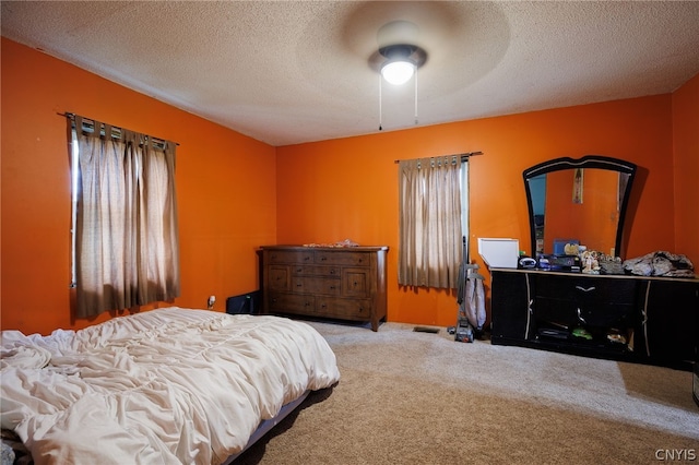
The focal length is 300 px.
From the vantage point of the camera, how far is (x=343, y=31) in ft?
6.63

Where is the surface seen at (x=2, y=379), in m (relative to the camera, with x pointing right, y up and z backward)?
(-1.37, -0.58, -1.19)

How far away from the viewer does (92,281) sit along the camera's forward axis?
249 centimetres

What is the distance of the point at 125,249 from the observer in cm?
272

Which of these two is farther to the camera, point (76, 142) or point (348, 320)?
point (348, 320)

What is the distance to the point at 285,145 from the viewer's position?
4.80 meters

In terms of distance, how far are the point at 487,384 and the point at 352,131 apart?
3345 mm

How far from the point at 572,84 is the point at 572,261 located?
1739 mm

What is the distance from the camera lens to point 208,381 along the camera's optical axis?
1.38 m

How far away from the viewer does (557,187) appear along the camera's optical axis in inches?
132

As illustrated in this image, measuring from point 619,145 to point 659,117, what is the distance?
389 millimetres

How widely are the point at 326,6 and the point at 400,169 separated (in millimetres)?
2458

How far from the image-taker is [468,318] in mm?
3398

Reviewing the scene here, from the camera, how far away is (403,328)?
3.87 meters

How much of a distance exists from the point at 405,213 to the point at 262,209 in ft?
7.12

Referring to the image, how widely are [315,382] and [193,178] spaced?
271 centimetres

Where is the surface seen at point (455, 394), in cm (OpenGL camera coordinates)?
(78, -119, -221)

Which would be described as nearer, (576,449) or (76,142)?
(576,449)

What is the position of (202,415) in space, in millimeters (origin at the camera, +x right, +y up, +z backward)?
(-611, -761, -1249)

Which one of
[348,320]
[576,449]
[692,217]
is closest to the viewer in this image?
[576,449]

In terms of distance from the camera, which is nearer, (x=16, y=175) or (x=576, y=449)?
(x=576, y=449)

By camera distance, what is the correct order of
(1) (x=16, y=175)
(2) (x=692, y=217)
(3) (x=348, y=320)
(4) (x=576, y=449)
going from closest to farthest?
(4) (x=576, y=449), (1) (x=16, y=175), (2) (x=692, y=217), (3) (x=348, y=320)

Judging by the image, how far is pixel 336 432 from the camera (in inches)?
71.2
